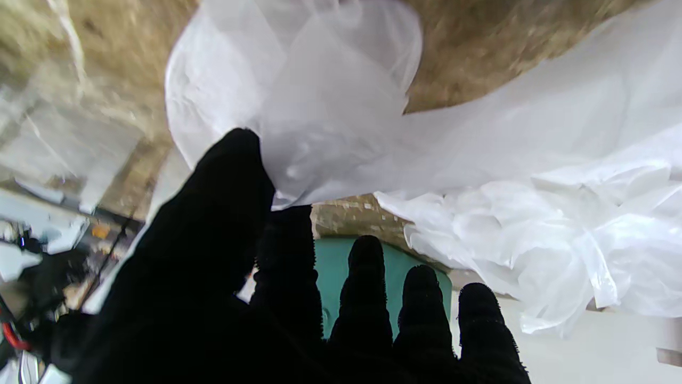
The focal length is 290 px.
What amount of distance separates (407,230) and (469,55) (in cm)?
20.6

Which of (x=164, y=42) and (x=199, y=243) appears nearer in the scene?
(x=199, y=243)

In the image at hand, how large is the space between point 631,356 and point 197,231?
2.066 ft

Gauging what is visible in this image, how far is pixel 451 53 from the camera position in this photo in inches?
3.90

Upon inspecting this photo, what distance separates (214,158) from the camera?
0.08 metres

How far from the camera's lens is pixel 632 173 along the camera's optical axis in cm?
12.2

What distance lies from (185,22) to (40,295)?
0.31 meters

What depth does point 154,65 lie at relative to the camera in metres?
0.15

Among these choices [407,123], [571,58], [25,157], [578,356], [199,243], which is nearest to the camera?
[199,243]

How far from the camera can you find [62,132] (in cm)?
26.8

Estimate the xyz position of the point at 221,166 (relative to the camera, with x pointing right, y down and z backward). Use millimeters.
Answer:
(-31, -8, -74)

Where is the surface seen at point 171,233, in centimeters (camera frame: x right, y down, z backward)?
(-3.6, 0.8, -6.0)

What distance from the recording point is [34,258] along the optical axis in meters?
0.27

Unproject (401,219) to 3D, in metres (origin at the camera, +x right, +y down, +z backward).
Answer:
(0.054, 0.021, -0.276)

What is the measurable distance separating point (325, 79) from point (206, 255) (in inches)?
2.79

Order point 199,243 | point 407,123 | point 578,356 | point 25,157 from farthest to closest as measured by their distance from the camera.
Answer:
point 578,356 > point 25,157 > point 407,123 > point 199,243

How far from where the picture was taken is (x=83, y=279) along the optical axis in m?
0.30

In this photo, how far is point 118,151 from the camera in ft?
0.88

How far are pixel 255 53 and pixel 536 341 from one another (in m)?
0.63

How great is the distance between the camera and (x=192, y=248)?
0.06 m

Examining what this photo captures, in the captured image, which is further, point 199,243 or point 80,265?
point 80,265

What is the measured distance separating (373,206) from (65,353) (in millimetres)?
300

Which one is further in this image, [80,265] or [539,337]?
[539,337]
